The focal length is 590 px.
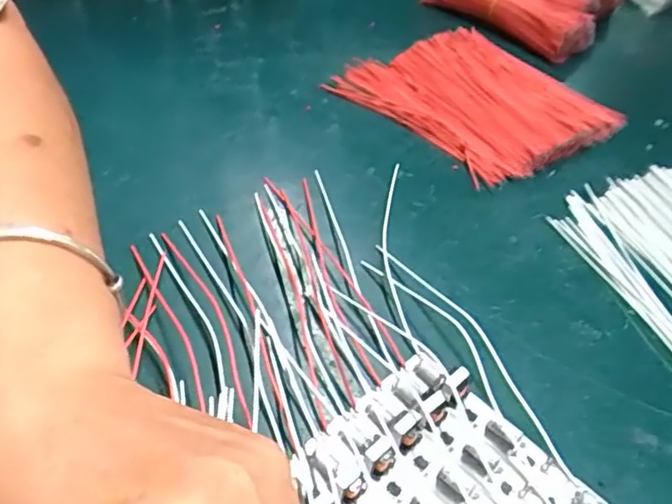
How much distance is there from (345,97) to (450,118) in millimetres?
76

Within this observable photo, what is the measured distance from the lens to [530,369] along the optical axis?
0.259 m

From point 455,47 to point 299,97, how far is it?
0.138 meters

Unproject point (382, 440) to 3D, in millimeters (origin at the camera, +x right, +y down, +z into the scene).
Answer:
(17, 69, 215)

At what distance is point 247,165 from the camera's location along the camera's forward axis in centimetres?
35.2

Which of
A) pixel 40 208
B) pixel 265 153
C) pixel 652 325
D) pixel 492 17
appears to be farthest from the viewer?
pixel 492 17

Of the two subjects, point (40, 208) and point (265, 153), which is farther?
point (265, 153)

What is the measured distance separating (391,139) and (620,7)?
15.01 inches

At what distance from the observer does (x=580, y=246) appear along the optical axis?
32.2cm

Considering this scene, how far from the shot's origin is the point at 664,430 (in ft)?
0.799

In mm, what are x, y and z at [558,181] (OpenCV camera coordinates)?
(138, -44, 365)

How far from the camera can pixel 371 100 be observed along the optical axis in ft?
1.354

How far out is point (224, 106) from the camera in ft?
1.313

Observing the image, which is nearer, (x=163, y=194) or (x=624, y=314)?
(x=624, y=314)

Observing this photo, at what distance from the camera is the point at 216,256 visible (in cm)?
29.0

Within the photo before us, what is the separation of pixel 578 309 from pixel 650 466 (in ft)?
0.260

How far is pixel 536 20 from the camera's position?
0.513 meters

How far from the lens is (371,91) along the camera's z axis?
0.419m

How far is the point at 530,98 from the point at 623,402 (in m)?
0.240

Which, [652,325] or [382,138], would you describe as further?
[382,138]

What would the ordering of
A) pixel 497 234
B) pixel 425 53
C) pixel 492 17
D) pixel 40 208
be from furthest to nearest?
1. pixel 492 17
2. pixel 425 53
3. pixel 497 234
4. pixel 40 208

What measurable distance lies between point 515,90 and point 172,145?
0.245m

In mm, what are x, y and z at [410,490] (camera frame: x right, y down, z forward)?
(27, 87, 216)
